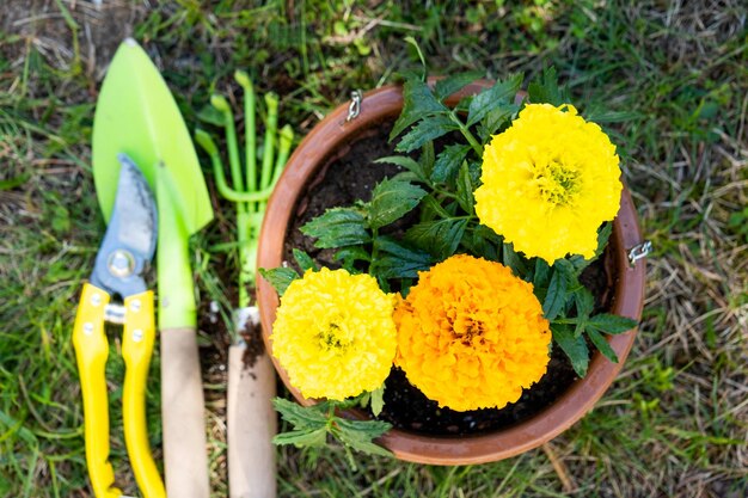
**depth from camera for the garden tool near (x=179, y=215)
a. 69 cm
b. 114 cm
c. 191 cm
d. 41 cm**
a.

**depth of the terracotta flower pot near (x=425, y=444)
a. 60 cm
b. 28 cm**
a.

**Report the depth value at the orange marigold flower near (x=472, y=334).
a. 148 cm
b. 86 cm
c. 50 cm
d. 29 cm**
c.

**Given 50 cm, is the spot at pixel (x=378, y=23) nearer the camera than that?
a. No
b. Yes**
a.

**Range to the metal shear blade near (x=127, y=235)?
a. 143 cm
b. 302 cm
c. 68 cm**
c.

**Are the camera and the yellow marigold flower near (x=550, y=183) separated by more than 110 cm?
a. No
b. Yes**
a.

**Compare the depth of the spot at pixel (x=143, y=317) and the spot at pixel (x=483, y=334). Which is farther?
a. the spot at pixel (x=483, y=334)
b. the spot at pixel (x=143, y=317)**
b.

